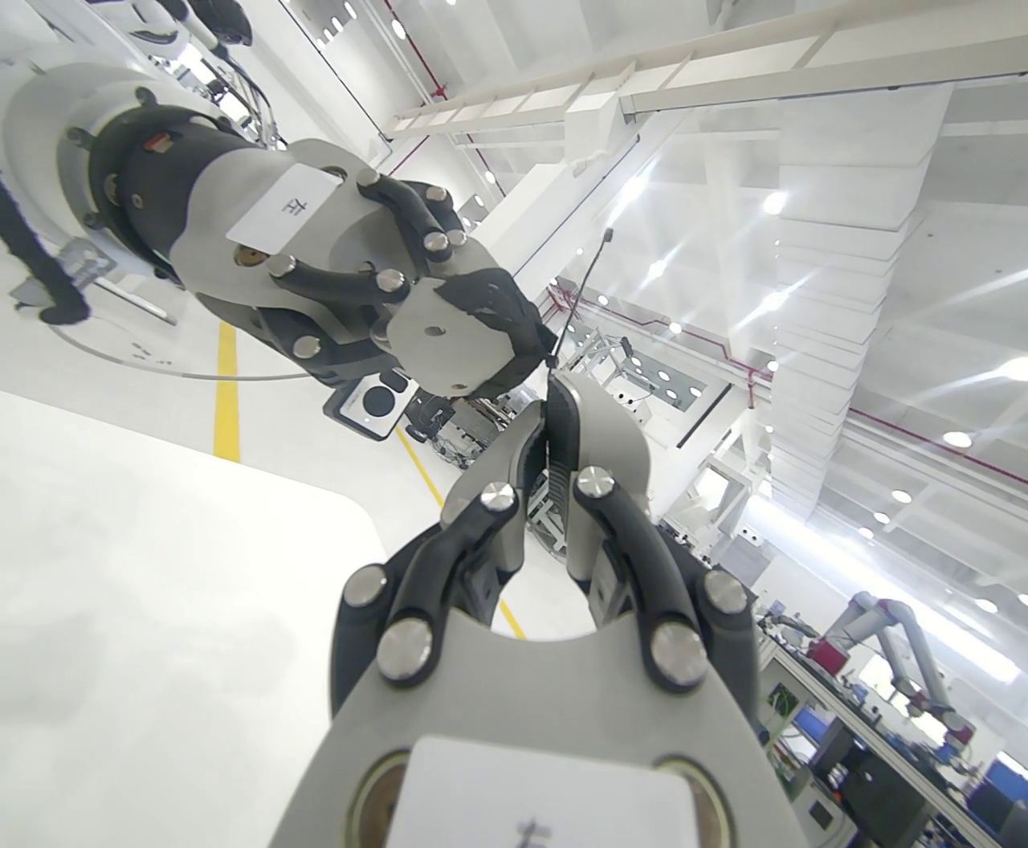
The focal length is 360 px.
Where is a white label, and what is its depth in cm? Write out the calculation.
Position in the image: (301, 189)
Edge pixels: (248, 247), (321, 171)
Apparent size = sqrt((321 - 248)^2 + (247 - 171)^2) = 105 px
Physical size ≈ 3.8 cm
Depth = focal length * physical size / apparent size = 360 * 3.8 / 105 = 13.0 cm
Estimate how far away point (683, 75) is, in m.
3.097
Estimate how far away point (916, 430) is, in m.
4.499
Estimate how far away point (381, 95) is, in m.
6.296
